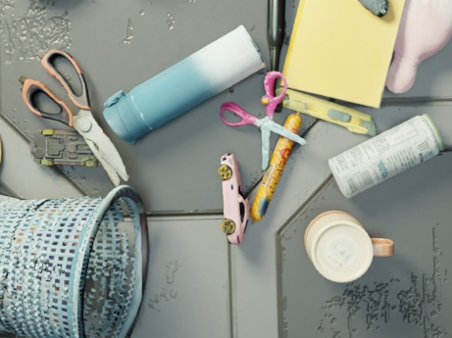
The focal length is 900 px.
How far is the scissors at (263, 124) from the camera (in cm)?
119.8
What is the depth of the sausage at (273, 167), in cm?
121.1
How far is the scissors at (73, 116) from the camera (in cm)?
118.0
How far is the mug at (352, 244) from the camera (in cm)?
117.0
